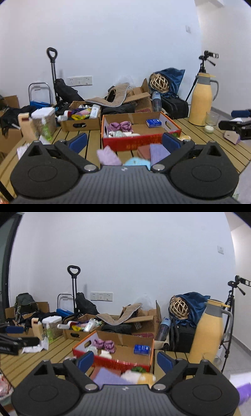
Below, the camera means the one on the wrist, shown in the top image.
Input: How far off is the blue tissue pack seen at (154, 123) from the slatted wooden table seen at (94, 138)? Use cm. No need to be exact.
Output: It comes to 32 centimetres.
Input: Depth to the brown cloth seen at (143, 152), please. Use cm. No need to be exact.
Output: Roughly 38 centimetres from the viewpoint.
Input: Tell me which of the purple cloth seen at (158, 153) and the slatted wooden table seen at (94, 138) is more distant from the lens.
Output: The slatted wooden table, by depth.
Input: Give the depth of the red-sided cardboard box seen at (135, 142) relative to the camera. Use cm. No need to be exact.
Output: 42 centimetres.
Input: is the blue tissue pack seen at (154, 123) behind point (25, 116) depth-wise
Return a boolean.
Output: true
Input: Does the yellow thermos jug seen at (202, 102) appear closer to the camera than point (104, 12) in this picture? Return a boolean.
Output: true
